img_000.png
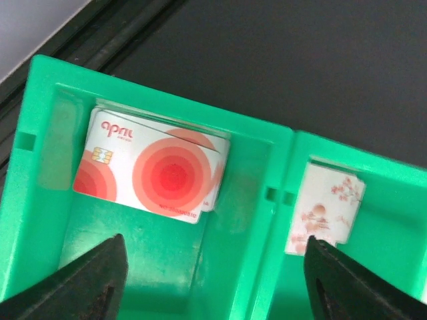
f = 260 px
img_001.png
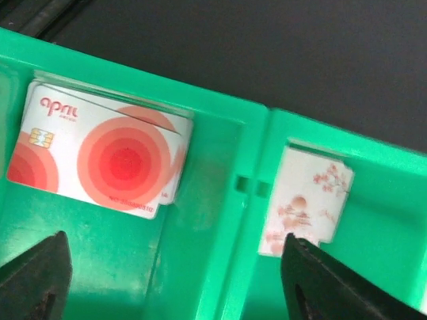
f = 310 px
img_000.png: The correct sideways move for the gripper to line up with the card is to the left.
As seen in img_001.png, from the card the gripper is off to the right.
